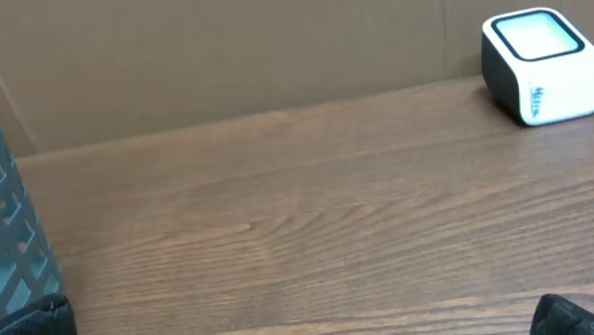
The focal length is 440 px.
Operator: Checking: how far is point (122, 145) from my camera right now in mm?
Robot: 630 mm
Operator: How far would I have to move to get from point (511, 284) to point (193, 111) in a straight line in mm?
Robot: 502 mm
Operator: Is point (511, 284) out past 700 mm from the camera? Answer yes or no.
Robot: no
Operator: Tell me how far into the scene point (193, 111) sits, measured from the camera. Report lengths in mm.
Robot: 660 mm
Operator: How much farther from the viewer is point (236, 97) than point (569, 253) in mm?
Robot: 338 mm
